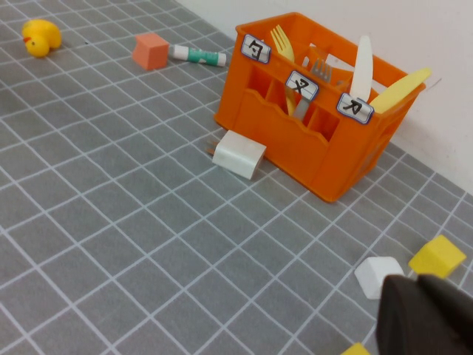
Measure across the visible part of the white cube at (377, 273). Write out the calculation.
Actual size: about 4.8 cm
Edges: (362, 288), (393, 258)
Size in the image = sqrt((393 - 362)^2 + (288 - 258)^2) = 43 px
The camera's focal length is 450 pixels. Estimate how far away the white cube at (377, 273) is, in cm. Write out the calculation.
Distance from the camera = focal length * actual size / size in the image = 450 * 4.8 / 43 = 50.2 cm
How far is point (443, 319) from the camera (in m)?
0.092
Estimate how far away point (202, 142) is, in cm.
60.3
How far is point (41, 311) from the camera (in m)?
0.384
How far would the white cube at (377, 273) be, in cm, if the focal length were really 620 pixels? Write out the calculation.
Distance from the camera = focal length * actual size / size in the image = 620 * 4.8 / 43 = 69.2 cm
